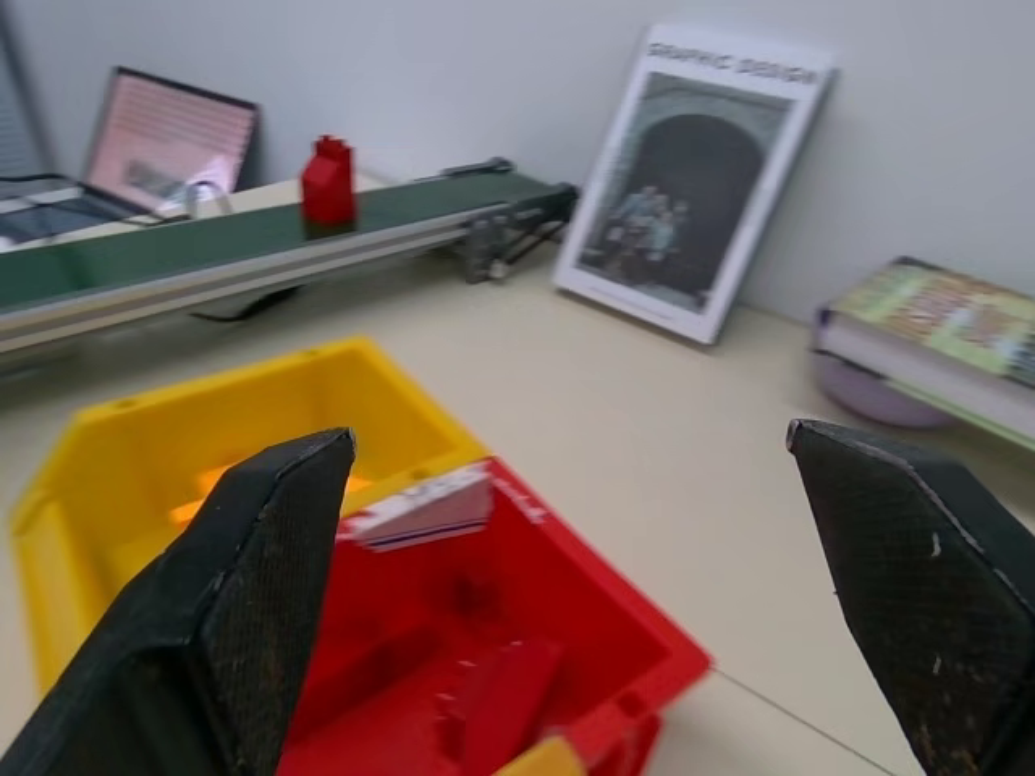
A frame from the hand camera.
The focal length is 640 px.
The laptop near x=167, y=136 and the red block near x=329, y=198 are 79.1 cm apart.
Looking at the laptop and the red block near x=329, y=198, the one further back is the laptop.
The physical width of the red block near x=329, y=198 comes out to 4.0 cm.
The physical length of the red block near x=329, y=198 comes to roughly 6.7 cm.
